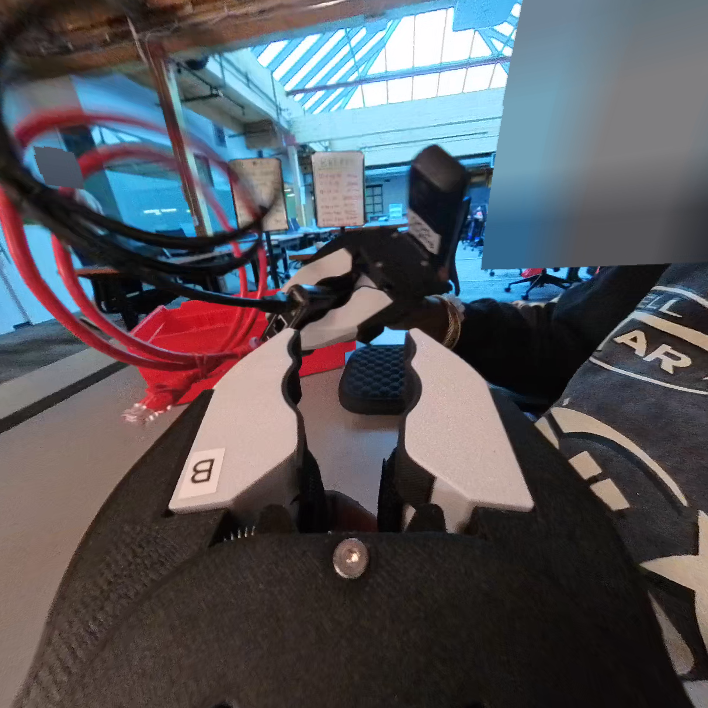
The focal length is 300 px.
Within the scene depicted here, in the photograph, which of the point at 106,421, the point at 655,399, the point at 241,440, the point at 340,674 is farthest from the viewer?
the point at 106,421

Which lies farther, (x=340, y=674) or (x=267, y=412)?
(x=267, y=412)

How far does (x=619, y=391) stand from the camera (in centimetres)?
19.1

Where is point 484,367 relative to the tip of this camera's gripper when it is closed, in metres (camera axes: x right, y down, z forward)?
(0.176, 0.028, 0.256)

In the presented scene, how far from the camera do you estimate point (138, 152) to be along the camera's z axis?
0.562ft

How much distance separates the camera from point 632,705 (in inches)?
1.42

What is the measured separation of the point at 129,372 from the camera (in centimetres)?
53.0

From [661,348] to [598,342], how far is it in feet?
0.537

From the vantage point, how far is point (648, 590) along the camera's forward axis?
130 mm

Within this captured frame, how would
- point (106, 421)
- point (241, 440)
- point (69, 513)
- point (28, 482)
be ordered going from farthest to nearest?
point (106, 421) → point (28, 482) → point (69, 513) → point (241, 440)

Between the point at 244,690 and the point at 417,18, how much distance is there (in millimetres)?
6141

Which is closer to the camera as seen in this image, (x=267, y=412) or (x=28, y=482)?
(x=267, y=412)

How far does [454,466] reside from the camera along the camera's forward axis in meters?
0.068

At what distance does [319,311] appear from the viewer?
237 mm

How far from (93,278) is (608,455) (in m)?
3.056

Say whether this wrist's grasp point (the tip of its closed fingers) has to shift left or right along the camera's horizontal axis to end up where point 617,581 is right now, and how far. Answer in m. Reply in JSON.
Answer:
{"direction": "right", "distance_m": 0.045}

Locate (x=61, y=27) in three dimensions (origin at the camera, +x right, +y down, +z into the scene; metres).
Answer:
(-3.523, -3.927, 3.572)

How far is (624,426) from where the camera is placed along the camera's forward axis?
0.573 ft

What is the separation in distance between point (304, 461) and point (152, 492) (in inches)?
8.08

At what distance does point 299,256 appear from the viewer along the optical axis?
1878 millimetres

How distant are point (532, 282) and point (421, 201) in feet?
12.386

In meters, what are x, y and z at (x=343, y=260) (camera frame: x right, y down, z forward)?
(-0.009, -0.081, 0.260)

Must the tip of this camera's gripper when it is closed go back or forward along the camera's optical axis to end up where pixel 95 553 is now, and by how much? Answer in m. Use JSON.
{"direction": "back", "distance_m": 0.090}

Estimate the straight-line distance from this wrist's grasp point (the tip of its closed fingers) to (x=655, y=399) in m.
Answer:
0.179

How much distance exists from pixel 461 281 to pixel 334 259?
4.153 meters

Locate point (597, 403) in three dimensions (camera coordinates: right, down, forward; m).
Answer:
(0.165, 0.033, 0.201)

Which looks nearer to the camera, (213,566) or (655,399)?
(213,566)
